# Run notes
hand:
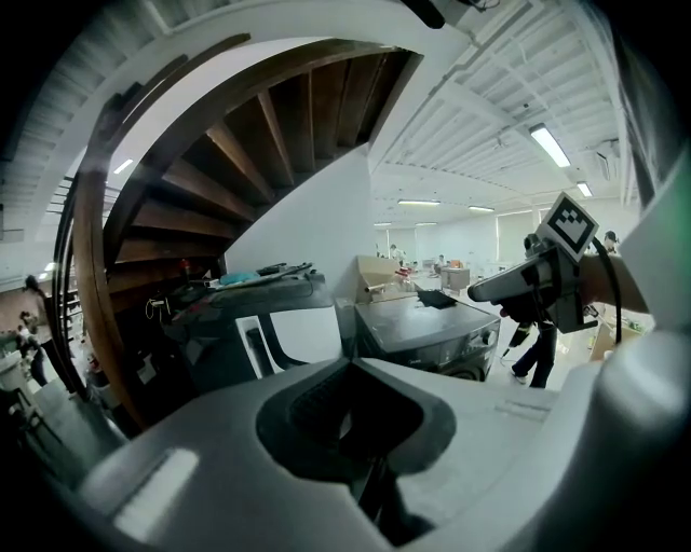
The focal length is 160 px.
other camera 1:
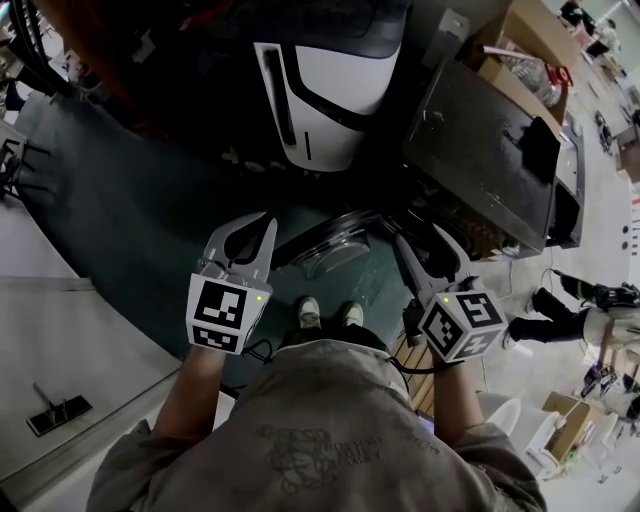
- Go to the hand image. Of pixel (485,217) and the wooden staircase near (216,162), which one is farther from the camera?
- Pixel (485,217)
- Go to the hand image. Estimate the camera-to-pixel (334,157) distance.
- 1.56m
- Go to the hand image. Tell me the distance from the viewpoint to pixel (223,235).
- 1.26m
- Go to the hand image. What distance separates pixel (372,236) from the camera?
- 1.92m
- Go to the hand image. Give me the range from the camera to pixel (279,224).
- 1.61m
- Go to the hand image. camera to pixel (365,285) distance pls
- 1.49m
